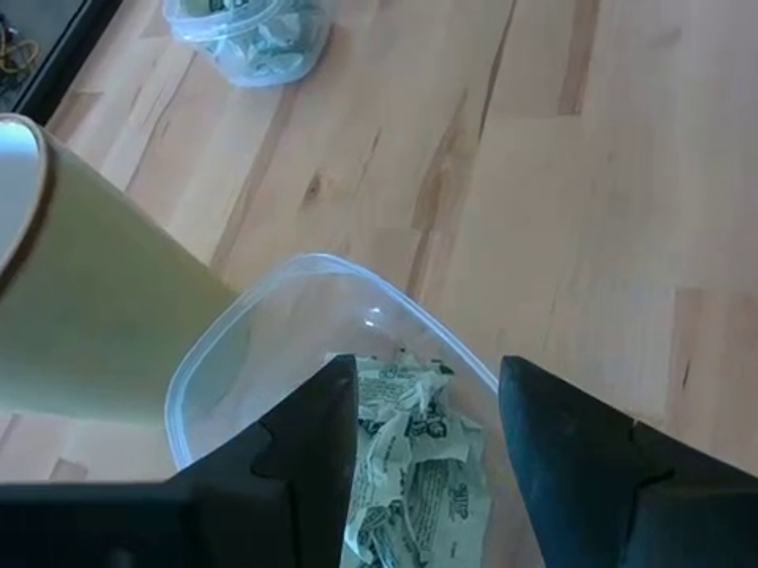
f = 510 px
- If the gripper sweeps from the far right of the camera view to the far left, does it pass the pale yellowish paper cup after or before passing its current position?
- After.
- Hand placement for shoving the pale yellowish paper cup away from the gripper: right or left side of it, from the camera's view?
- Right.
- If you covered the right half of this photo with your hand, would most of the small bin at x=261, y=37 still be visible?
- Yes.
